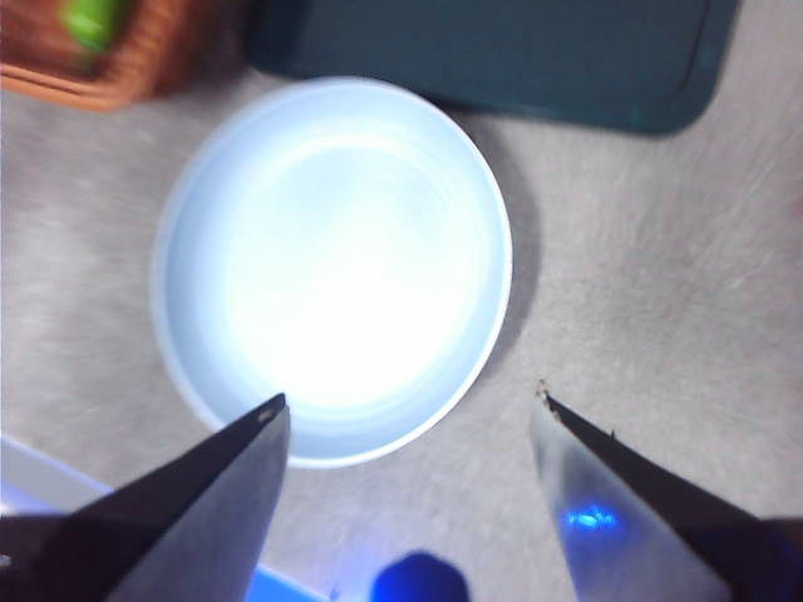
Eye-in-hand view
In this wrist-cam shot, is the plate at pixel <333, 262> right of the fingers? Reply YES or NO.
NO
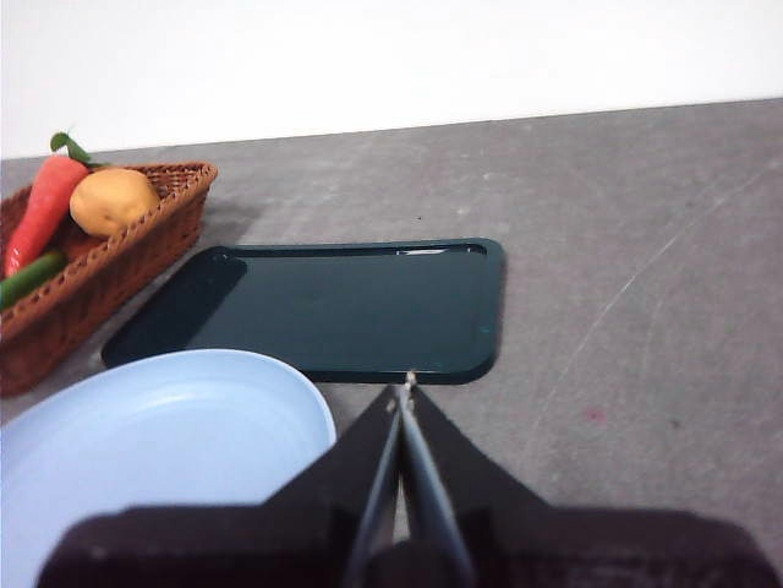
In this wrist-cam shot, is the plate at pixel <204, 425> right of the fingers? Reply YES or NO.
NO
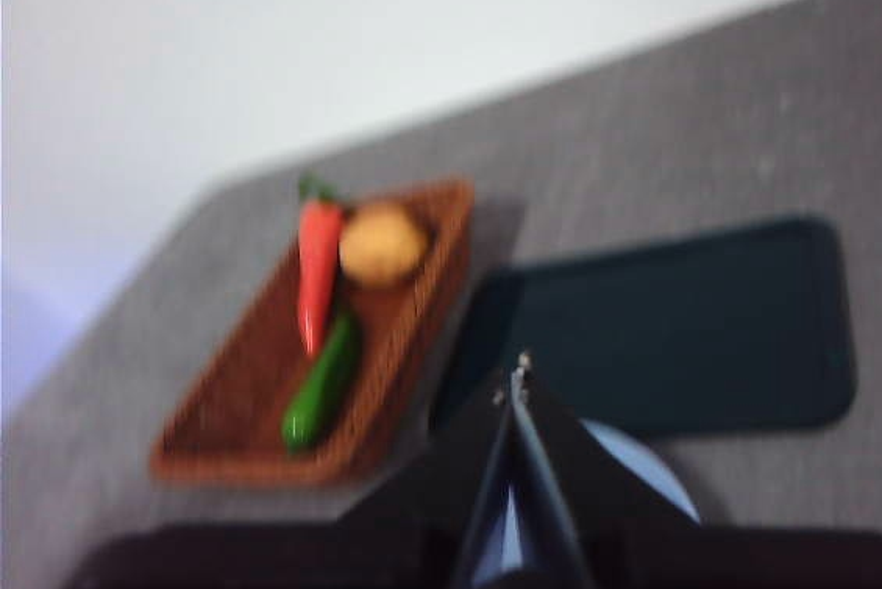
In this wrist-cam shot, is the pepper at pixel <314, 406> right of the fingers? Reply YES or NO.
NO
